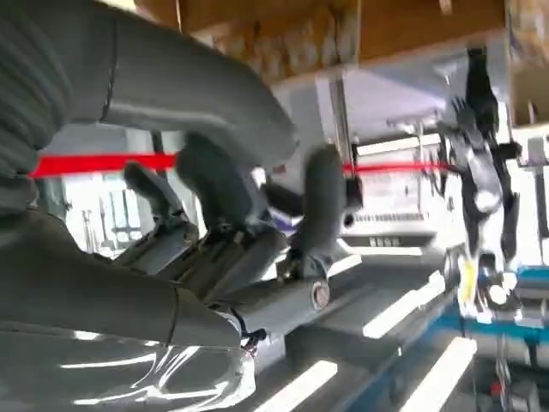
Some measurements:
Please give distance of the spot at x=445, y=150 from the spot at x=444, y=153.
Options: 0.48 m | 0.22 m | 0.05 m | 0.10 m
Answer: 0.05 m
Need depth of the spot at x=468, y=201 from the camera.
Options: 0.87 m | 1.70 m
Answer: 1.70 m
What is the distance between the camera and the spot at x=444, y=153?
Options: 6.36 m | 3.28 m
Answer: 6.36 m
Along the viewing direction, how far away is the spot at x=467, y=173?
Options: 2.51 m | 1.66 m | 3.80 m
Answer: 1.66 m
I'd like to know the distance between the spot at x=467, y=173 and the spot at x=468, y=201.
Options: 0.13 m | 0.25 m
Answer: 0.13 m
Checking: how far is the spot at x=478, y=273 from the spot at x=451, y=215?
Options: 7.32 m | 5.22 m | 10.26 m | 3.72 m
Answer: 5.22 m
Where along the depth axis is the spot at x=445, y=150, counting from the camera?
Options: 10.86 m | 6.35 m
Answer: 6.35 m
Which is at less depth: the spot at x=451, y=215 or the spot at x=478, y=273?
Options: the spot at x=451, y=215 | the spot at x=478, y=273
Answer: the spot at x=478, y=273
